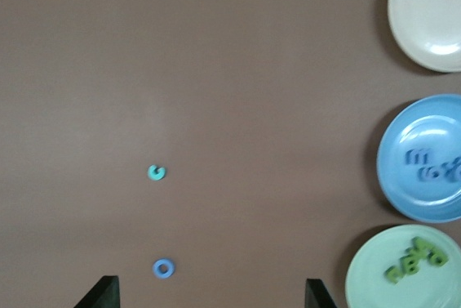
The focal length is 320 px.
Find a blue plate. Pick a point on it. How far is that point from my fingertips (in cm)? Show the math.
Where the fingertips would meet: at (212, 293), depth ≈ 16.4 cm
Blue plate: at (434, 156), depth ≈ 50.5 cm
Forward = object depth - fingertip depth = 50.5 - 16.4 = 34.1 cm
Right of the fingertips ≈ 33.5 cm
Down from the fingertips ≈ -9.1 cm
Straight-line distance = √(forward² + right² + down²) = √(34.1² + 33.5² + (-9.1)²) = 48.7 cm
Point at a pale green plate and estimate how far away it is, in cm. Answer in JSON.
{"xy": [418, 305], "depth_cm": 53.4}
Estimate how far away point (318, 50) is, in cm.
49.4
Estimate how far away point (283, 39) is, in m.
0.49
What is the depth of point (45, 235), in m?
0.53
